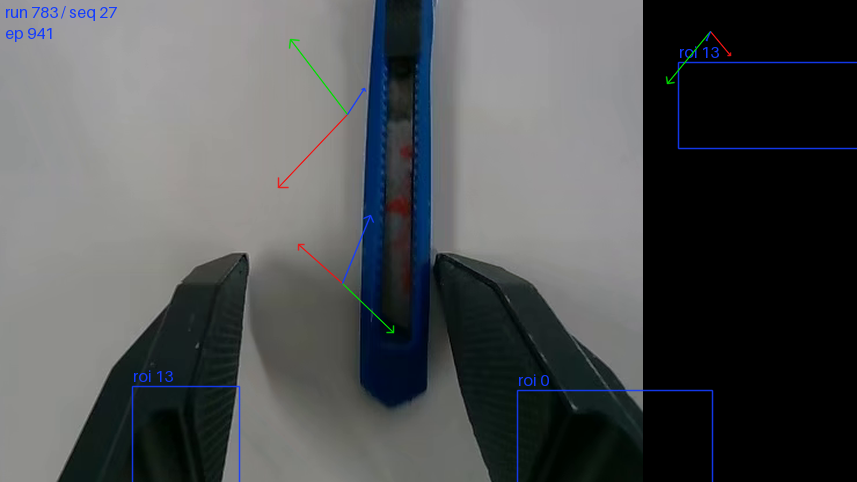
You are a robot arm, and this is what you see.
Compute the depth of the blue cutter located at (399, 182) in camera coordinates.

10.2 cm

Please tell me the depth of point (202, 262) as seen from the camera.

10.9 cm

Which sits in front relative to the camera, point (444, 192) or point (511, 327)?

point (511, 327)

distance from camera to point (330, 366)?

10.2 cm

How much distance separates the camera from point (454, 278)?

9.6 cm

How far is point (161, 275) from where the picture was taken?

11.0 cm

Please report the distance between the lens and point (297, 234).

10.7 cm

